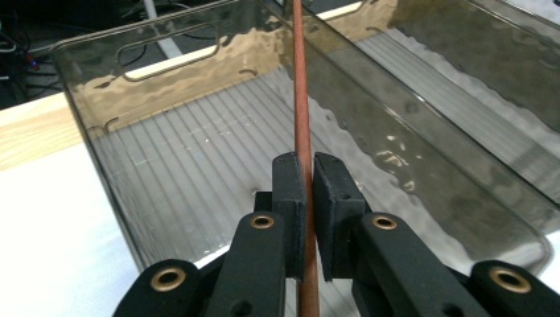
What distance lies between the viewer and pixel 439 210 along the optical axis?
0.565ft

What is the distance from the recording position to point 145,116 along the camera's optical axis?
0.251 metres

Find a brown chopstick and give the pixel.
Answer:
[300, 99]

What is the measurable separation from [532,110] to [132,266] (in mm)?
361

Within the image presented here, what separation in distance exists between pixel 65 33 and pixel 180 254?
1517mm

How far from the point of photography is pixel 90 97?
0.719 ft

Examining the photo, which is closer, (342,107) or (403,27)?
(342,107)

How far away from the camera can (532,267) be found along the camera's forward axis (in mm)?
126

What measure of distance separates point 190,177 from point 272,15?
14.9 cm

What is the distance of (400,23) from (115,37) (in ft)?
1.024

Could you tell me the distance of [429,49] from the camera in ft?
1.050

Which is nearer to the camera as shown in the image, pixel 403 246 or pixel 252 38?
pixel 403 246

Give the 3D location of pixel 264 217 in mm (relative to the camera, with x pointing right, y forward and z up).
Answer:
(-4, 72, -15)

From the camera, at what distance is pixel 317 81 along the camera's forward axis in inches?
8.52

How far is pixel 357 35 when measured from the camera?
34.3 centimetres

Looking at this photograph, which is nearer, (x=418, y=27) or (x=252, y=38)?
(x=252, y=38)

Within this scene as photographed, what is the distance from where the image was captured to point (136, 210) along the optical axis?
0.191 m

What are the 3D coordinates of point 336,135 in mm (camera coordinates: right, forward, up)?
(44, 227, 18)
